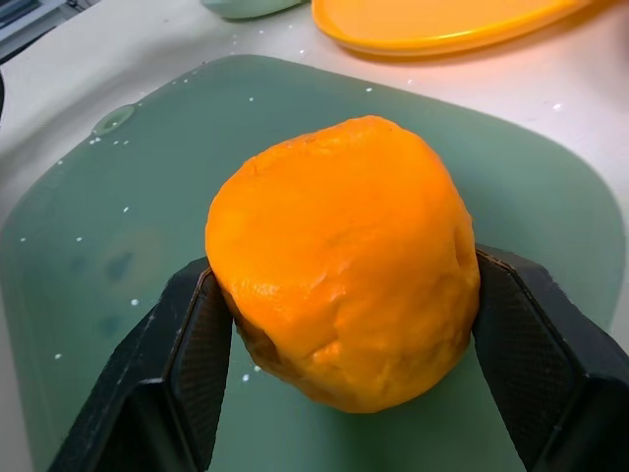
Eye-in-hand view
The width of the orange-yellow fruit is 52 mm.
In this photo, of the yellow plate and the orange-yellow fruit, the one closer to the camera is the orange-yellow fruit.
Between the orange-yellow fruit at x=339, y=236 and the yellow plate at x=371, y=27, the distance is 217 mm.
